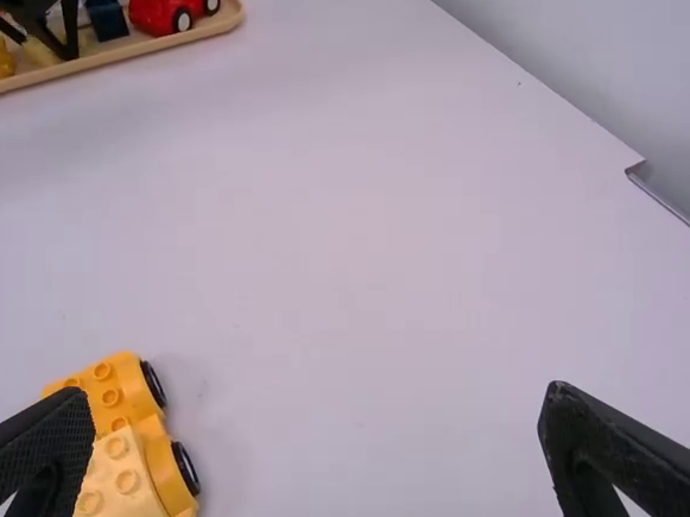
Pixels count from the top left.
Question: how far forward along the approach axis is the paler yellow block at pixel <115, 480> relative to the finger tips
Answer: 6.1 cm

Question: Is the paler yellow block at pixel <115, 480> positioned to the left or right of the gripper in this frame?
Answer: left

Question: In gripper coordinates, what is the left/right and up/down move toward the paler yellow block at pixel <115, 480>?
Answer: left 8.4 cm / down 10.5 cm

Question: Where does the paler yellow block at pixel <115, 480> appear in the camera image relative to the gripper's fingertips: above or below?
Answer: below

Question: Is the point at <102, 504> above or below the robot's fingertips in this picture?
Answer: below

